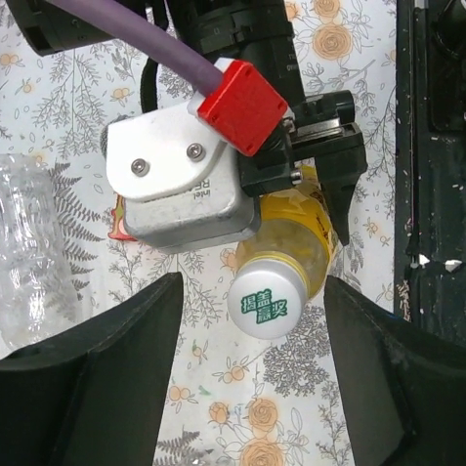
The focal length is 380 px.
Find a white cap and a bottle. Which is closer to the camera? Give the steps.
White cap: pixel (268, 295), depth ≈ 14.1 cm
Bottle: pixel (33, 292), depth ≈ 31.4 cm
Depths: 14.1 < 31.4
Closer to the camera: white cap
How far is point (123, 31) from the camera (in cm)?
8.7
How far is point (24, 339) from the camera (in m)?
0.31
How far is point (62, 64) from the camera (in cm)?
39.4
